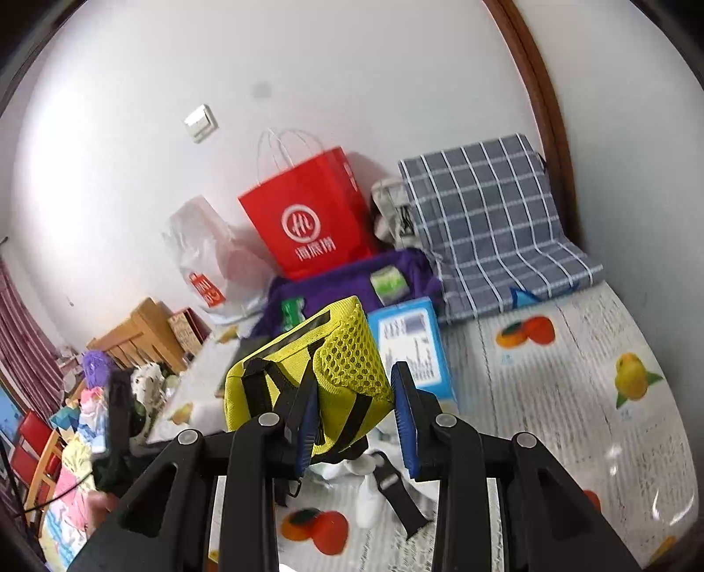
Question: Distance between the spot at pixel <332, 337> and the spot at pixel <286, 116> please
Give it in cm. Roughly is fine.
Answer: 63

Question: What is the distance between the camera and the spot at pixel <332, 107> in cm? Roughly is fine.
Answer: 50

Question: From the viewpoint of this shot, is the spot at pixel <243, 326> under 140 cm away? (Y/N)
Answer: Y.

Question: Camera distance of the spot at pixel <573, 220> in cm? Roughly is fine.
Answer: 50

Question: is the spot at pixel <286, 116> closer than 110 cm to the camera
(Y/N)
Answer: Y.

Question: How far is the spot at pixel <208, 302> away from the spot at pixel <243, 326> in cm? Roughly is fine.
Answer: 11

